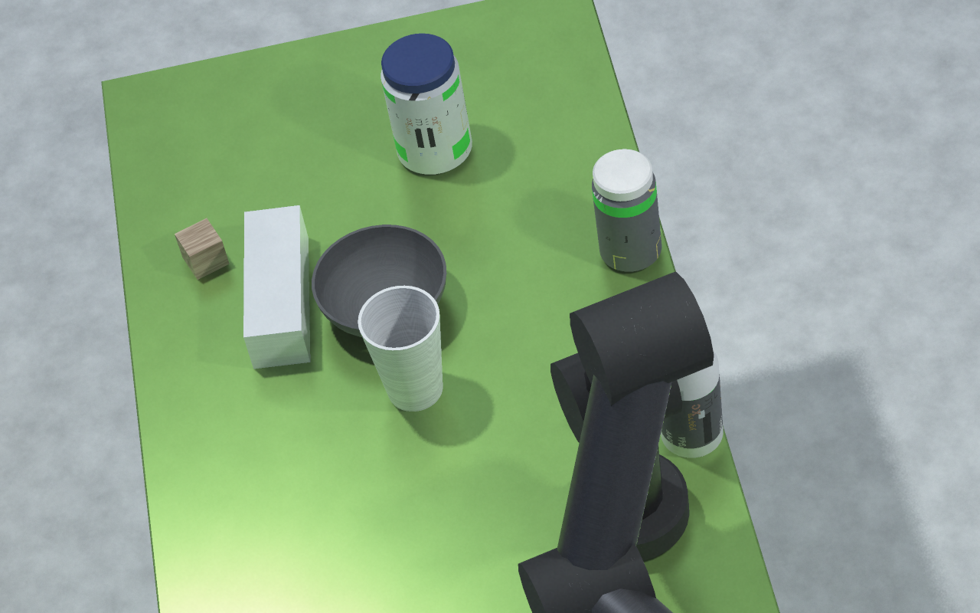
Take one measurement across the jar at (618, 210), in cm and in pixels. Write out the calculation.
Real span ≈ 6.0 cm
Endpoints: (595, 213), (657, 207)
Apparent span = √((657 - 595)² + (213 - 207)²) = 62 px
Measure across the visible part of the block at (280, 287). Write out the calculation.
Real span ≈ 6.3 cm
Endpoints: (243, 287), (308, 287)
Apparent span = 308 - 243 = 65 px
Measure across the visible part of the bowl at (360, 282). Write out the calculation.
Real span ≈ 13.2 cm
Endpoints: (316, 301), (439, 249)
Apparent span = √((439 - 316)² + (301 - 249)²) = 134 px
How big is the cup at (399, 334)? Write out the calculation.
Real span ≈ 12.1 cm
Endpoints: (397, 286), (403, 409)
Apparent span = √((403 - 397)² + (409 - 286)²) = 123 px
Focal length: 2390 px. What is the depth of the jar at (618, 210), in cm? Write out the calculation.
Depth = focal length × real span / apparent span = 2390 × 6.0 / 62 = 231.3 cm
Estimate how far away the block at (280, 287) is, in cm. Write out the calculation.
Depth = focal length × real span / apparent span = 2390 × 6.3 / 65 = 231.6 cm
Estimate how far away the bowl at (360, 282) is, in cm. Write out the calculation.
Depth = focal length × real span / apparent span = 2390 × 13.2 / 134 = 235.4 cm
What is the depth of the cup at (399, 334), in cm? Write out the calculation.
Depth = focal length × real span / apparent span = 2390 × 12.1 / 123 = 235.1 cm
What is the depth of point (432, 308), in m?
2.222
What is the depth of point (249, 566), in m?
2.186
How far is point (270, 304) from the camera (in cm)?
231.3
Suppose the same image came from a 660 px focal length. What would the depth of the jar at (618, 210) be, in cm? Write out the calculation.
Depth = focal length × real span / apparent span = 660 × 6.0 / 62 = 63.9 cm
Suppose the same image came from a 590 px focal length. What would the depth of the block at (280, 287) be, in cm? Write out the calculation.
Depth = focal length × real span / apparent span = 590 × 6.3 / 65 = 57.2 cm
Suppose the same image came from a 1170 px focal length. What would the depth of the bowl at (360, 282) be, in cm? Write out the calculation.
Depth = focal length × real span / apparent span = 1170 × 13.2 / 134 = 115.3 cm
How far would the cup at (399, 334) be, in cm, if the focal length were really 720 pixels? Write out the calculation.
Depth = focal length × real span / apparent span = 720 × 12.1 / 123 = 70.8 cm
